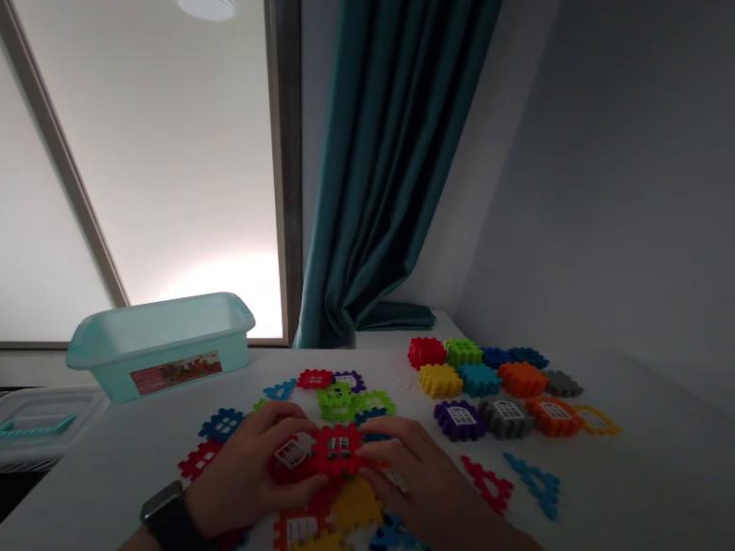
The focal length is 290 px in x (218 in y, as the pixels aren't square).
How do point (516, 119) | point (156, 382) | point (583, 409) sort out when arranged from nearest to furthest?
point (156, 382)
point (583, 409)
point (516, 119)

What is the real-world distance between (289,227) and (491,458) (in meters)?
0.95

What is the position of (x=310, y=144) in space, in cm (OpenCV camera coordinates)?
(-17.9, -53.9, 86.8)

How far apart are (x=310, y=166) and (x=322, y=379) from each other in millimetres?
823

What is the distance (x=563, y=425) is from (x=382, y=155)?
2.710 feet

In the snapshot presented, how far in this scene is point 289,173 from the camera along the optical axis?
3.019ft

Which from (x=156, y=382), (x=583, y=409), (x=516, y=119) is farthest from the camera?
(x=516, y=119)

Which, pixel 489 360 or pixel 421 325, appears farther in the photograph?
pixel 421 325

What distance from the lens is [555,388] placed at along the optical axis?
1.692 ft

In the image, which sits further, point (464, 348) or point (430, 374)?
point (464, 348)

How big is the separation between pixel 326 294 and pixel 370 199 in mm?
463

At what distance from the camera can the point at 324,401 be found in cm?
43.2

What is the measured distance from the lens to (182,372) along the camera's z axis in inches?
16.62

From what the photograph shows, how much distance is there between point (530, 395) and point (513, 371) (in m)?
0.05

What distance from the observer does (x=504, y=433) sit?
418 millimetres

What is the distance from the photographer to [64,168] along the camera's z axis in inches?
33.36

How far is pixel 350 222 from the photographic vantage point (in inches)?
34.95

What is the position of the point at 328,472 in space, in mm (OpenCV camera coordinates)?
(-38, 245, 276)

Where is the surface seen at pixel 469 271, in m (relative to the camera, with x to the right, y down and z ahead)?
(0.387, -0.024, 1.194)

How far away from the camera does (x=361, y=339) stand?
106.7 cm

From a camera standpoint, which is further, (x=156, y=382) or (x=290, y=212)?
(x=290, y=212)

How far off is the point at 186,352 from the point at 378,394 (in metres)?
0.31

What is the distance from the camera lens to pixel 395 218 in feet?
2.87
